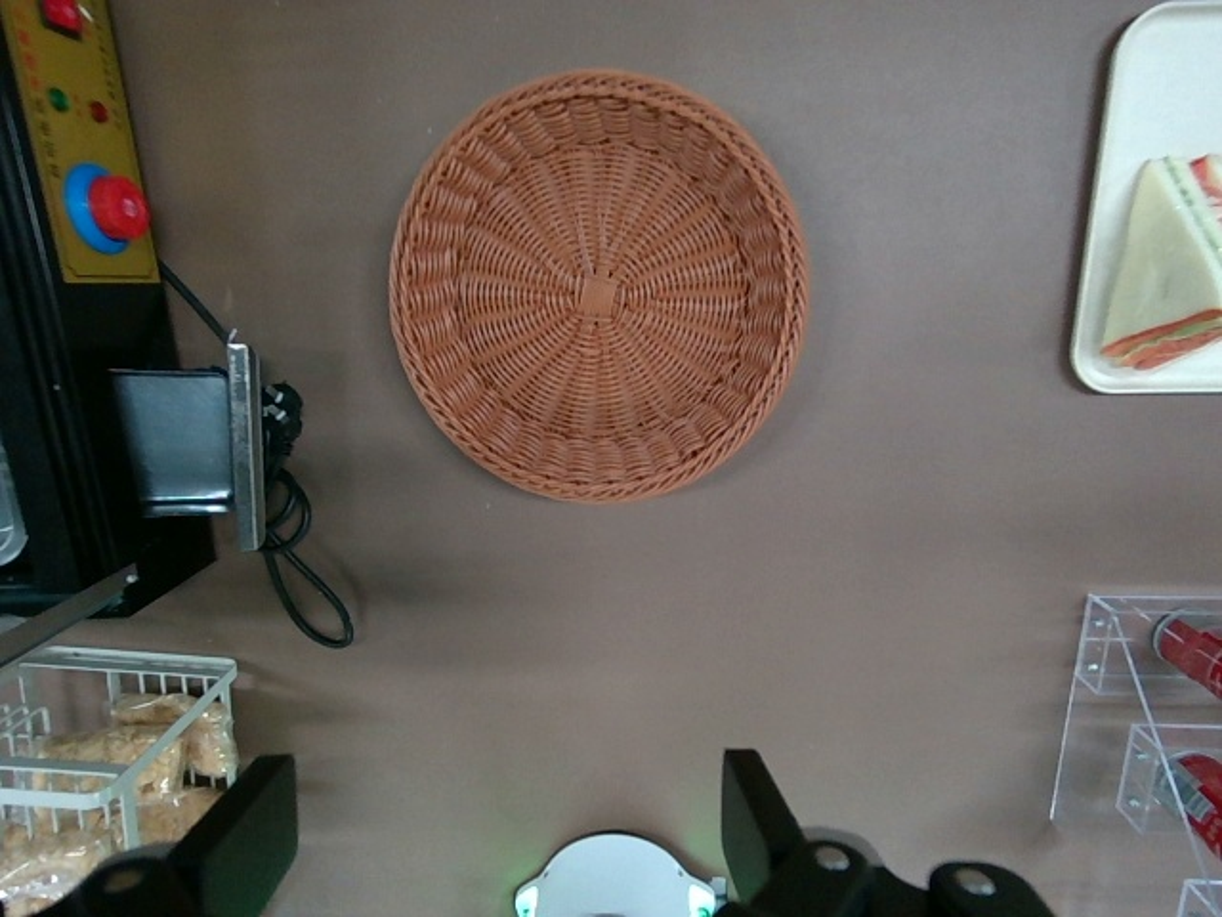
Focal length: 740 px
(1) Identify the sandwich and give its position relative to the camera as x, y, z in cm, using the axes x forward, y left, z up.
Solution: 51.7, -38.6, 11.1
